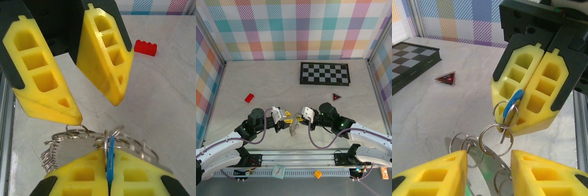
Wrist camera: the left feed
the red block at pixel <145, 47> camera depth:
45.4 cm
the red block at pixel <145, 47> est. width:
3.5 cm
